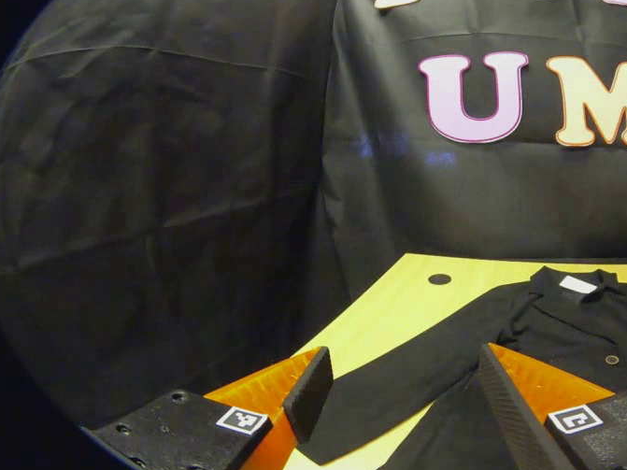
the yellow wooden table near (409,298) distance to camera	53.1 centimeters
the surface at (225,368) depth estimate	64.6 centimeters
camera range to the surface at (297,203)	85.1 centimeters
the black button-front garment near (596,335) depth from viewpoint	27.5 centimeters
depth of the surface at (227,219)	66.4 centimeters
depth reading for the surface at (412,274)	62.3 centimeters
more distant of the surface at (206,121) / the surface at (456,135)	the surface at (456,135)
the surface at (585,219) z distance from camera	52.2 centimeters
